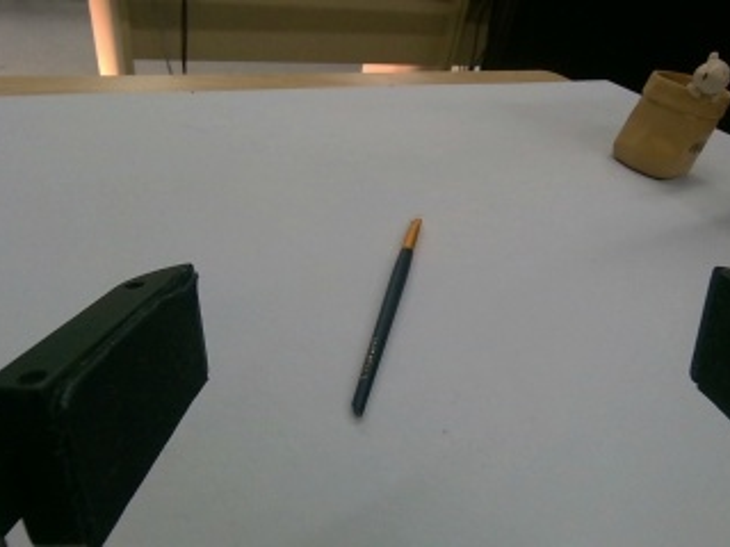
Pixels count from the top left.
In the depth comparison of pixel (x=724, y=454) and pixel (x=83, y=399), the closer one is pixel (x=83, y=399).
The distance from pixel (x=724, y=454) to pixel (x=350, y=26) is 175.4 centimeters.
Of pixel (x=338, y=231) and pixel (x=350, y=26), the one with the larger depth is pixel (x=350, y=26).
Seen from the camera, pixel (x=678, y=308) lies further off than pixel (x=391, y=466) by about 10.0 centimeters.
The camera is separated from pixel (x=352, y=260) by 25.4 centimeters.
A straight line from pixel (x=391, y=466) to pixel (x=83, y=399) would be 12.2 centimeters long.
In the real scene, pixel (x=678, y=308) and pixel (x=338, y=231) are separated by 19.5 centimeters, point to point.
